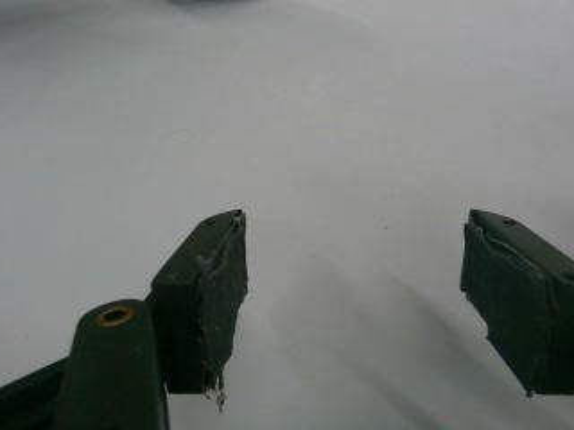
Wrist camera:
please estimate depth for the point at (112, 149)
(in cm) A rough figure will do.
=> 18
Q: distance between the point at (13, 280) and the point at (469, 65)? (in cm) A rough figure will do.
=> 22
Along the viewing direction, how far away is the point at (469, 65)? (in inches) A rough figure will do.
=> 8
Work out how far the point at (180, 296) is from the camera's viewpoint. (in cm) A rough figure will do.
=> 7
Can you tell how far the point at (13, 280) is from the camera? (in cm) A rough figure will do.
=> 14
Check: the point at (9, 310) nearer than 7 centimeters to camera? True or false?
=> false
